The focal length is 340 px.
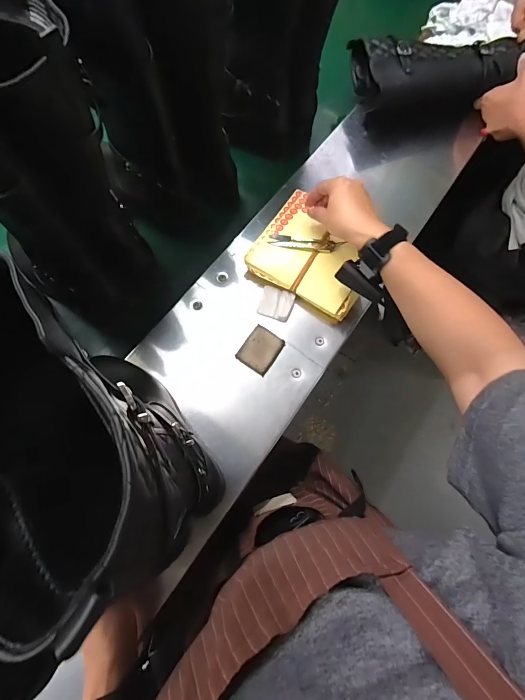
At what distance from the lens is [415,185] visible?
2.005 ft

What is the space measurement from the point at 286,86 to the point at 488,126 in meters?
0.39

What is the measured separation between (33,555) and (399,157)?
751mm

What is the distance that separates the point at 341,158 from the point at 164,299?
41.1 centimetres

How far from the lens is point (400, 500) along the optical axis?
1.22m

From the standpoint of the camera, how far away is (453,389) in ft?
1.26

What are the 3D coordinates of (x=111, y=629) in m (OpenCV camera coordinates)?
(-0.140, 0.259, 0.316)

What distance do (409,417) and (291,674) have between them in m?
1.10

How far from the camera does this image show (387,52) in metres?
0.61

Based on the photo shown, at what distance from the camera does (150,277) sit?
1.754ft

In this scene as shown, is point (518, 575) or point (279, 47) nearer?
point (518, 575)

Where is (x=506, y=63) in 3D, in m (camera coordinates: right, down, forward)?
(0.431, -0.505, 0.599)

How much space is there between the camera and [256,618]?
0.25 metres

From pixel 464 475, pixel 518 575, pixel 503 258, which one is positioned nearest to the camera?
pixel 518 575

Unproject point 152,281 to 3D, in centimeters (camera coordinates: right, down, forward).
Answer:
(-17.4, -11.0, 54.1)

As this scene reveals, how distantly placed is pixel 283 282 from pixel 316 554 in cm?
36.2

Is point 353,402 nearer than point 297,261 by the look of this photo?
No

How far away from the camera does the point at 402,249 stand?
0.40 m

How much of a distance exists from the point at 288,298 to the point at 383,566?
364 millimetres

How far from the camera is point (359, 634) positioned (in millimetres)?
220

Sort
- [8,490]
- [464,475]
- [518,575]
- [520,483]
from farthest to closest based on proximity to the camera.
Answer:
[464,475]
[520,483]
[518,575]
[8,490]

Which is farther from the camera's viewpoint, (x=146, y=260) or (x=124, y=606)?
(x=146, y=260)

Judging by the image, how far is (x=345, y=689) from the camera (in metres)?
0.20
